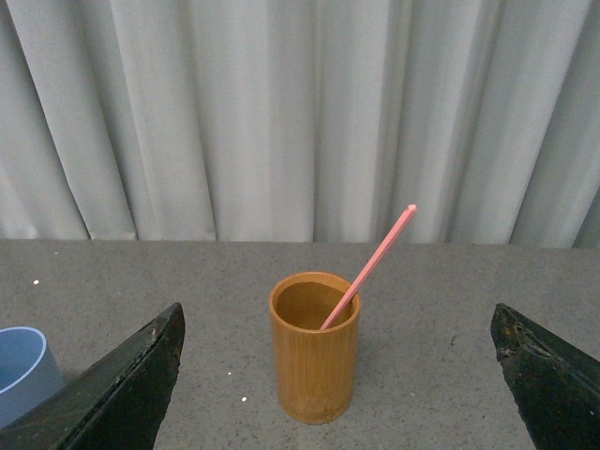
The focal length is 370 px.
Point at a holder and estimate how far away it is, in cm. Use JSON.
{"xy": [314, 348], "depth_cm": 31.1}
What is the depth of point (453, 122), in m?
0.56
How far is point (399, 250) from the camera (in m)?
0.63
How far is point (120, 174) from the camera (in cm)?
61.5
